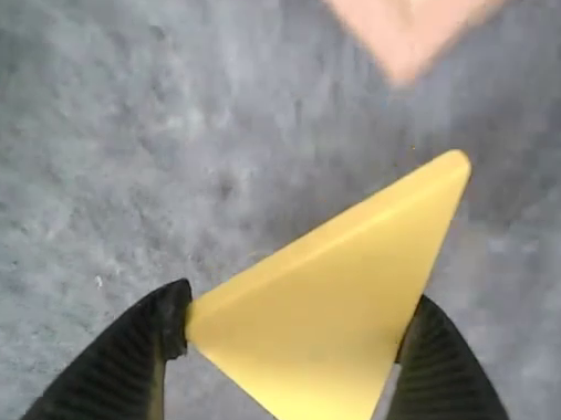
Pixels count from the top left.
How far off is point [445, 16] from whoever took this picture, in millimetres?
115

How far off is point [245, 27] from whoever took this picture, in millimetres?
116

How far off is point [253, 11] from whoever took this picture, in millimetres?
115

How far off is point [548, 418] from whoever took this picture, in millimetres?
183

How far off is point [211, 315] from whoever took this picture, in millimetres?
110

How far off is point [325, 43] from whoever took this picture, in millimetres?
118

